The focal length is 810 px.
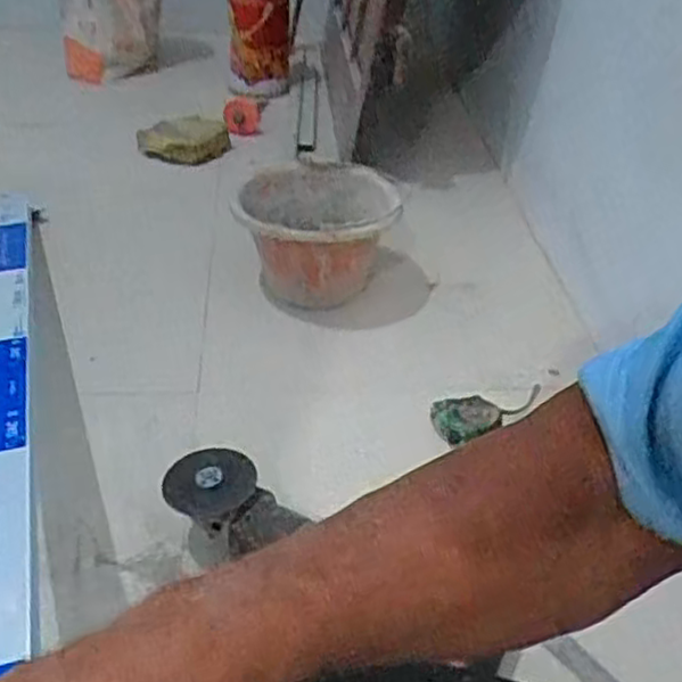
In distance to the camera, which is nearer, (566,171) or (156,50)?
(566,171)

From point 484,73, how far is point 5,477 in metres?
1.180

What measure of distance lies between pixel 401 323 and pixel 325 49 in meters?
0.969

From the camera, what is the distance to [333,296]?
4.049 ft

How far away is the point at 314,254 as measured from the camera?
1.172 meters

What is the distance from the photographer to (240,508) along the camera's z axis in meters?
0.863

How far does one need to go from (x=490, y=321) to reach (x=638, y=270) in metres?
0.253

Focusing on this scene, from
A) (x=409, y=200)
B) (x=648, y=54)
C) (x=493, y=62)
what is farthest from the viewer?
(x=493, y=62)

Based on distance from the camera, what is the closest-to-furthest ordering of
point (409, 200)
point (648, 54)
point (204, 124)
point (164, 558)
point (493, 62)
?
point (164, 558), point (648, 54), point (409, 200), point (493, 62), point (204, 124)

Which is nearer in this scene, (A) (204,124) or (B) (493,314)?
(B) (493,314)

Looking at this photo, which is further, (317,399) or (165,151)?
(165,151)

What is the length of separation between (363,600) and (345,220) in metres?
0.939

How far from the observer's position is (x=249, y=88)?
1.724 m

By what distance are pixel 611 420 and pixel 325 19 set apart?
1824 mm

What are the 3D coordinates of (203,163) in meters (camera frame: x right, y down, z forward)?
(-0.271, -0.350, 1.595)

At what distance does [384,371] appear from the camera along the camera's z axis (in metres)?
1.276

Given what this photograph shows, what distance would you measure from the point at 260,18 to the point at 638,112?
84.2 centimetres

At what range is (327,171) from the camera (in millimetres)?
1288

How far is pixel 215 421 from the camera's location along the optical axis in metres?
1.139

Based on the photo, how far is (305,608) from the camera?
0.308 metres

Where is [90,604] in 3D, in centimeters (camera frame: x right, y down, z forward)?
(-26.2, 27.6, 84.6)

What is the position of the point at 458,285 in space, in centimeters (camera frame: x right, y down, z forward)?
(19.3, -9.2, 134.3)

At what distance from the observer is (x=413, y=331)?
1.294m
